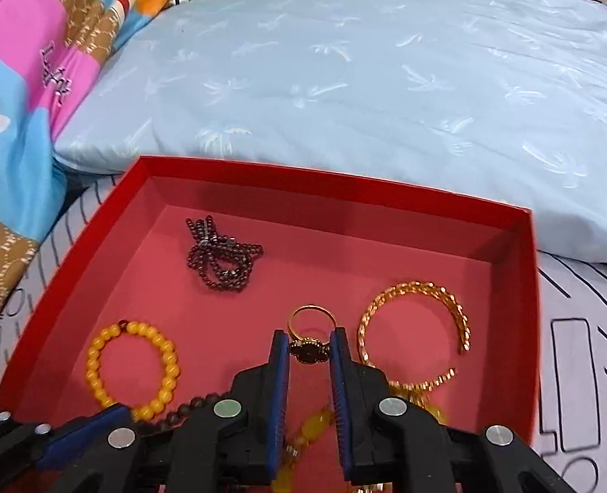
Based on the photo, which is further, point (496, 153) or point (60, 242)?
point (60, 242)

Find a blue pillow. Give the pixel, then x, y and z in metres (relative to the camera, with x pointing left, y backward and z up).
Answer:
(393, 76), at (-0.073, -0.253, 0.139)

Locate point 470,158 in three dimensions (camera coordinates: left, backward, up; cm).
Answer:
(-10.1, -19.0, 5.4)

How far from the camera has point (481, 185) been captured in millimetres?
177

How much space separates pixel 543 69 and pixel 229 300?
359mm

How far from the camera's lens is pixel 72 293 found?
17.5 cm

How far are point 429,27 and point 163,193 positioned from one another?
0.33m

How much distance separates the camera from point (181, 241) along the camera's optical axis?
22.4cm

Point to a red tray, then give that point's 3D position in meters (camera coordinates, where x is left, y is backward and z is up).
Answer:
[74,272], at (0.138, -0.175, -0.015)

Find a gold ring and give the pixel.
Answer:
[309,328]

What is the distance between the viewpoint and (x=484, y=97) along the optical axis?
0.23 metres

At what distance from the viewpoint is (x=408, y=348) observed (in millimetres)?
163

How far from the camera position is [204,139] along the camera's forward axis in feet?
0.74

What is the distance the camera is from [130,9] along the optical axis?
1.381 ft

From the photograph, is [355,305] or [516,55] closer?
[355,305]

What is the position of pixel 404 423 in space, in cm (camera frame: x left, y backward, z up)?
(-2.3, -6.9, -4.0)

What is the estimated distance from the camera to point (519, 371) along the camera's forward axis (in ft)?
0.38

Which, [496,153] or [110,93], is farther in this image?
[110,93]

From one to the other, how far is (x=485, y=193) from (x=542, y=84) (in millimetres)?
178

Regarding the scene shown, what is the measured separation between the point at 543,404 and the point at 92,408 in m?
0.25
